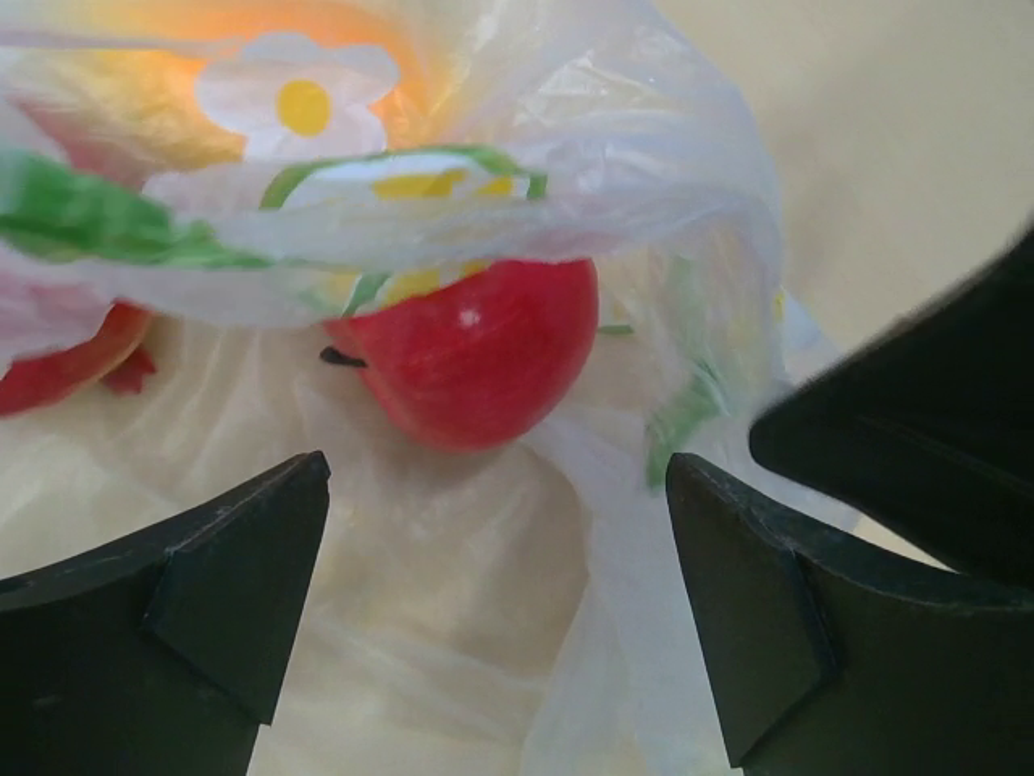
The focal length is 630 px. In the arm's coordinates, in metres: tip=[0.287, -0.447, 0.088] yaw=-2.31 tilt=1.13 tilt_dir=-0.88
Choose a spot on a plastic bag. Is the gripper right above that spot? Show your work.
Plastic bag: at (496, 626)
Going straight down, the gripper lands at: (439, 481)
Gap right in the picture ≈ 0.021 m
Gap up in the picture ≈ -0.046 m
Picture right, in the arm's axes = (cos(yaw), sin(yaw)) = (cos(-2.31), sin(-2.31)) = (-0.674, -0.739)
Picture up, in the arm's axes = (-sin(yaw), cos(yaw)) = (0.739, -0.674)
Move = gap right × picture right + gap up × picture up = 0.021 × (-0.674, -0.739) + (-0.046) × (0.739, -0.674) = (-0.048, 0.015) m
New position = tip + move = (0.287, -0.447) + (-0.048, 0.015) = (0.239, -0.432) m
Distance to move = √((-0.048)² + 0.015²) = 0.050 m
Lined up (within 0.02 m)? 0.050 ≥ 0.02, so no
